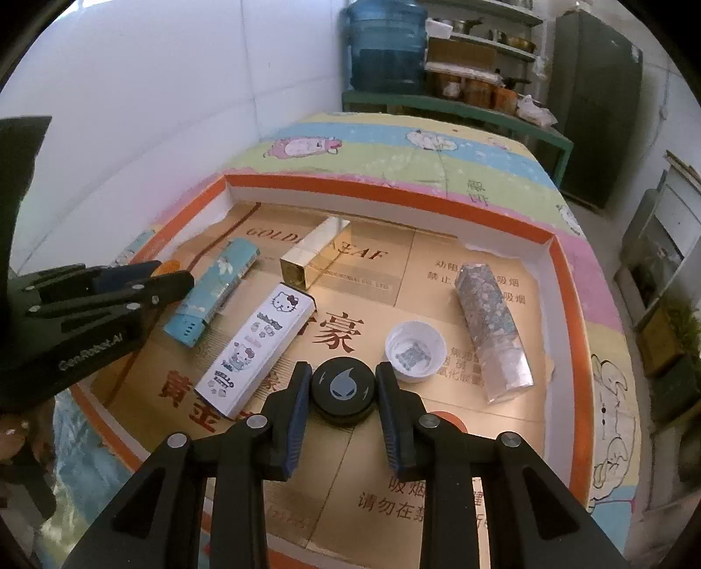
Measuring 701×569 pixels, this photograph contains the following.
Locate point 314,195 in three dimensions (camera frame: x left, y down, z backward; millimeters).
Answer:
(26, -87, -214)

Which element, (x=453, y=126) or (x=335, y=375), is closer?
(x=335, y=375)

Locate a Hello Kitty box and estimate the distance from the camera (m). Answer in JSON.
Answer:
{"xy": [259, 346], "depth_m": 0.127}

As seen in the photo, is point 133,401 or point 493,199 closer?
point 133,401

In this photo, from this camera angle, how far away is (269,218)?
223mm

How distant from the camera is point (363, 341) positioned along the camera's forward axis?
0.461 feet

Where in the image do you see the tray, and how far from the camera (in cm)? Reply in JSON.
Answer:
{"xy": [394, 195], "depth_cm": 19.2}

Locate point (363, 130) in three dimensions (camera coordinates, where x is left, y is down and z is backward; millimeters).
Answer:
(-31, -292, -399)

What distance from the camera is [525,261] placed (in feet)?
0.577

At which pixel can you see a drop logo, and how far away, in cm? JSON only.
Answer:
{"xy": [343, 388], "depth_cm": 11.0}

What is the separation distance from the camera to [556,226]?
0.728 ft

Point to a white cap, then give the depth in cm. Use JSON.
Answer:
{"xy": [415, 348], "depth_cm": 12.8}

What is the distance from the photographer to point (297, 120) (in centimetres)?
51.6

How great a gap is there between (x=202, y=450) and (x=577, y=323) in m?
0.185

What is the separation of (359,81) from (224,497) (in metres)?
1.027

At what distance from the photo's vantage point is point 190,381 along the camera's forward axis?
0.423 ft

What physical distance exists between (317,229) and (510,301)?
0.450 ft

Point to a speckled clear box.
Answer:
[491, 324]

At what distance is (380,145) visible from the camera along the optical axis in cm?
33.9

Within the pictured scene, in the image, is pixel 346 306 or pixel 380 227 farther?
pixel 380 227

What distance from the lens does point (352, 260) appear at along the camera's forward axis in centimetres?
18.1

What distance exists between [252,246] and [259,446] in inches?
5.29
